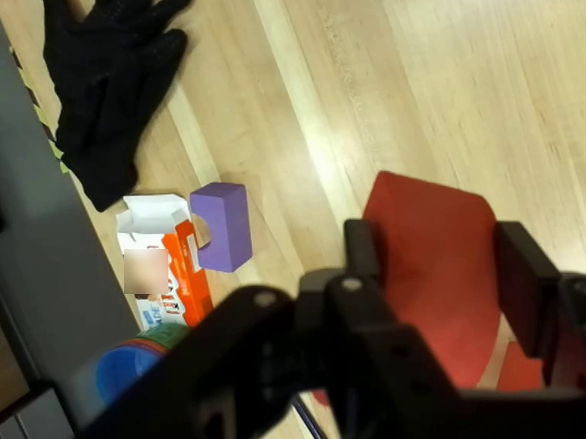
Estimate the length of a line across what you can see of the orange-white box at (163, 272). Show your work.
Actual span ~ 13.8 cm
Endpoints: (146, 195), (174, 322)
Span in the image = sqrt((174 - 146)**2 + (322 - 195)**2) = 130 px
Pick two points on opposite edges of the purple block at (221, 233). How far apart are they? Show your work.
Actual span ~ 8.4 cm
Endpoints: (216, 182), (226, 271)
Span in the image = sqrt((226 - 216)**2 + (271 - 182)**2) = 90 px
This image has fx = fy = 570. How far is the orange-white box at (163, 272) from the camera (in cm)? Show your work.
Depth = focal length * actual span / span in the image = 570 * 13.8 / 130 = 60.5 cm
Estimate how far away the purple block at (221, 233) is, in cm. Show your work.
Depth = focal length * actual span / span in the image = 570 * 8.4 / 90 = 53.2 cm
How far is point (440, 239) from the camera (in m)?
0.162
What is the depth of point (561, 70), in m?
0.387
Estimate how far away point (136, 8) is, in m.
0.504
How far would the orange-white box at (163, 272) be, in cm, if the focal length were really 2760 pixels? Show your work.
Depth = focal length * actual span / span in the image = 2760 * 13.8 / 130 = 293.0 cm
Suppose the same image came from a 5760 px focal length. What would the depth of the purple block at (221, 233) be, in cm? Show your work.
Depth = focal length * actual span / span in the image = 5760 * 8.4 / 90 = 537.6 cm
